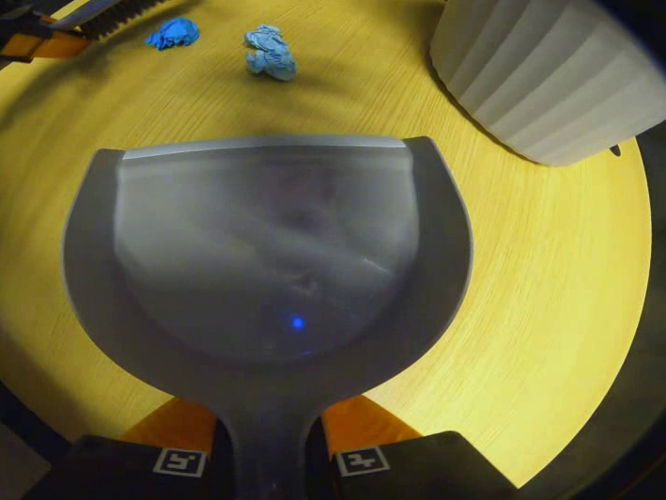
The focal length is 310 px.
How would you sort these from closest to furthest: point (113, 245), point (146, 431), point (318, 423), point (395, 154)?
point (146, 431) < point (318, 423) < point (113, 245) < point (395, 154)

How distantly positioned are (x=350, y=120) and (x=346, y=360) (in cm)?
18.5

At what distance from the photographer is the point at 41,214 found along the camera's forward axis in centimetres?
16.5

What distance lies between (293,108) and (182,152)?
9.8 cm

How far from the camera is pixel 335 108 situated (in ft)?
0.690

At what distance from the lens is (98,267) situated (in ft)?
0.403

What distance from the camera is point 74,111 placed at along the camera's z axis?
0.592 feet

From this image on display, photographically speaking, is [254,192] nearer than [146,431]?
No

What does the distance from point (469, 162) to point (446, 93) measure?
3.17 inches

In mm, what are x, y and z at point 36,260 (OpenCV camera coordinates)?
(-244, 13, 159)

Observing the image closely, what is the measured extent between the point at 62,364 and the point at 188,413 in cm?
17.1

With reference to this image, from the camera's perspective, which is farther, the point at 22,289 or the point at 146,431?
the point at 22,289

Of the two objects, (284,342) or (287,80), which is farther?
(287,80)

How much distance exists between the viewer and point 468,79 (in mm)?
186

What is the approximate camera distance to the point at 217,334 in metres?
0.145

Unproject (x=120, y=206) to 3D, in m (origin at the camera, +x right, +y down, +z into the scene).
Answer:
(-0.126, -0.030, 0.146)

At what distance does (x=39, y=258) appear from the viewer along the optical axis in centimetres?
16.0

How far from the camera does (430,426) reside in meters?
0.183

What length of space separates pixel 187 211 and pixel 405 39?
29.2 cm

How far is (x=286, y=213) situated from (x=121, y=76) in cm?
24.3

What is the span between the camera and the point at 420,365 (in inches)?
7.46

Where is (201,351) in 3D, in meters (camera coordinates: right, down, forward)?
(-0.067, 0.062, 0.140)

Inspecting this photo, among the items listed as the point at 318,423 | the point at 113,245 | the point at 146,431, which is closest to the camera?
the point at 146,431
